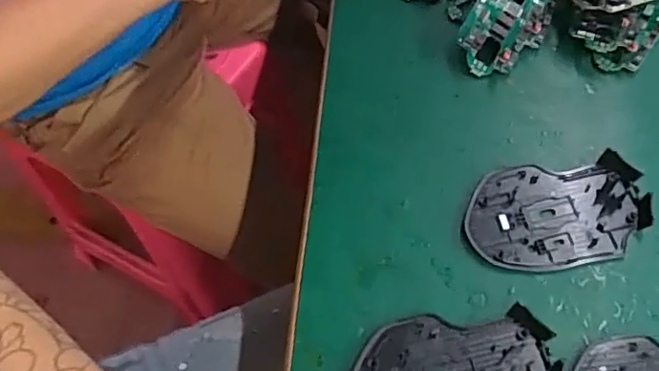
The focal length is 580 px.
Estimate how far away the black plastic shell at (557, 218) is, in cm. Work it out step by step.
Endpoints: (462, 231), (651, 196)
True size ≈ 12.4 cm
Size in the image = √((651 - 462)² + (231 - 196)²) = 192 px
Distance from the camera = focal length · true size / size in the image = 580 · 12.4 / 192 = 37.5 cm
